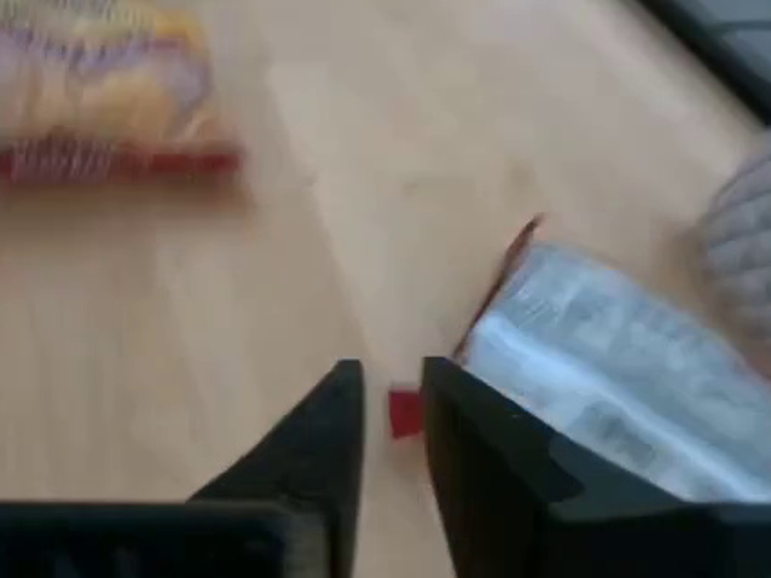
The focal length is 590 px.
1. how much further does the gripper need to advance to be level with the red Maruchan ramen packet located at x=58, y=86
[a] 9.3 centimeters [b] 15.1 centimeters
b
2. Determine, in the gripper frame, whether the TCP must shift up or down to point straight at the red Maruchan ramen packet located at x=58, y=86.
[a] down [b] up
b
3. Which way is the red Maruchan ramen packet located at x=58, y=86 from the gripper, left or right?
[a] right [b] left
b
